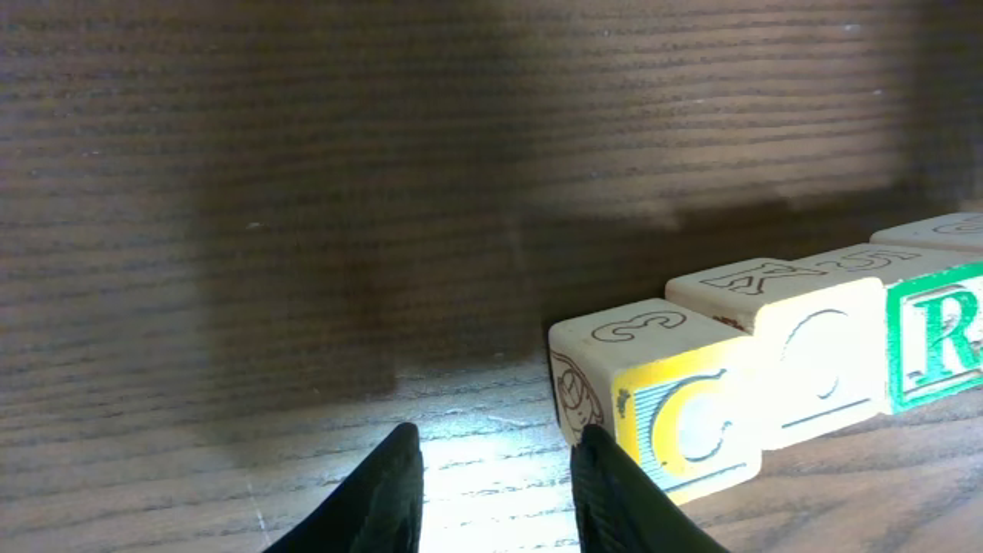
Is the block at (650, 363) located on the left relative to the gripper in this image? no
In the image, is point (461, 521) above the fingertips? no
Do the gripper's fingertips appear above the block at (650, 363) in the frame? no
